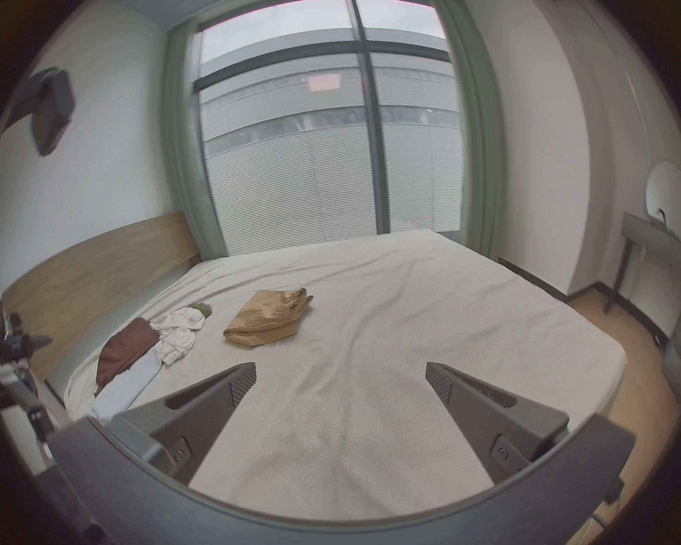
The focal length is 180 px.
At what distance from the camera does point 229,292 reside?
0.78m

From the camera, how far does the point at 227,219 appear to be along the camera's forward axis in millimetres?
1388

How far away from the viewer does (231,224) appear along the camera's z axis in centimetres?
140.5

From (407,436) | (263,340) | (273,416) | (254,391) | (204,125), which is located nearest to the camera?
(407,436)

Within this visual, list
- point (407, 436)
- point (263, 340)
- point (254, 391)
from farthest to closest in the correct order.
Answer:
1. point (263, 340)
2. point (254, 391)
3. point (407, 436)

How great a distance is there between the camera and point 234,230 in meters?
1.42

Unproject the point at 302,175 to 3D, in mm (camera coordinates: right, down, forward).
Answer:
(-288, -756, 1317)

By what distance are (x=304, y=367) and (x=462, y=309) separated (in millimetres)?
464

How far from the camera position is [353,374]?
355 millimetres

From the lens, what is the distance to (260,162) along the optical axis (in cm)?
125.1

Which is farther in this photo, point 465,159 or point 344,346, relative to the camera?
point 465,159

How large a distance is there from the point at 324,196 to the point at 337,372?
1.31m

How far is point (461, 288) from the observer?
1.880 feet

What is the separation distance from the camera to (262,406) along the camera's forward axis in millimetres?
305

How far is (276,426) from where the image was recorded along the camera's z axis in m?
0.27

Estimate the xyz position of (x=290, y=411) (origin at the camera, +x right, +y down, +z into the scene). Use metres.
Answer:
(-0.093, 0.263, 0.294)

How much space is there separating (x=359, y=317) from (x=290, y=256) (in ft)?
2.54

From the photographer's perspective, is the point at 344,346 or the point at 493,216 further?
the point at 493,216

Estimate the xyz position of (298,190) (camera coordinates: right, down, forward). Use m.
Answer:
(-0.322, -0.649, 1.355)

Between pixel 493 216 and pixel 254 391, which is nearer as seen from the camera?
pixel 254 391

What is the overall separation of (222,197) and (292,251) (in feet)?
2.68

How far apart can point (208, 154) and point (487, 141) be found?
7.412 ft

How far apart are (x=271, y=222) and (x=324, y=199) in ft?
1.54
